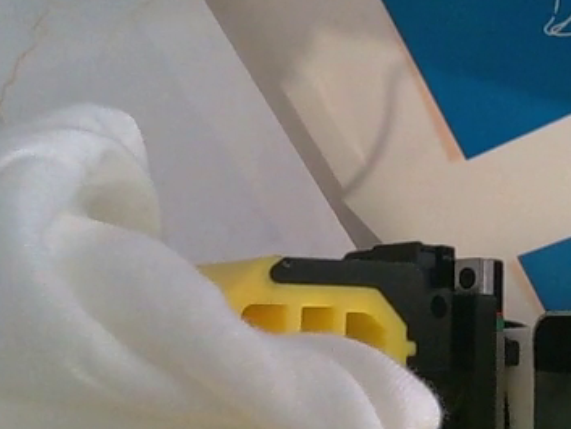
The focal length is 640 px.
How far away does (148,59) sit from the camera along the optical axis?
50.3 cm

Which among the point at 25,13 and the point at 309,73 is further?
the point at 309,73

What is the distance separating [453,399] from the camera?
6.03 inches

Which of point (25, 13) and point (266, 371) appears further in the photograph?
point (25, 13)

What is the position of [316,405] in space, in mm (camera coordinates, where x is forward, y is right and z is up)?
(76, 4, -23)

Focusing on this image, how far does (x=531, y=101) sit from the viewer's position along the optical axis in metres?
0.593

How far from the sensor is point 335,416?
0.075 metres

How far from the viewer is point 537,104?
593 millimetres

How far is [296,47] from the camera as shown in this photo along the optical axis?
26.01 inches

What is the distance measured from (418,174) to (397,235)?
8.1 cm

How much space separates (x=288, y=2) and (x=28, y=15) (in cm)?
28.4

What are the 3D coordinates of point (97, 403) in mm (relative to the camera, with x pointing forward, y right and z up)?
(98, -28, -28)

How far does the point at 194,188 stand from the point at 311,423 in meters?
0.423

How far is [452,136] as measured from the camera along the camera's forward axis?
639mm

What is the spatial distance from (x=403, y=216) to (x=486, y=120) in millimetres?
143

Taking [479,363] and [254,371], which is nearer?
[254,371]

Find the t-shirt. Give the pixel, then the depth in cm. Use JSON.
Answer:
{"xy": [46, 311], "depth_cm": 9.5}

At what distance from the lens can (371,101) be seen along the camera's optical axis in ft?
2.148
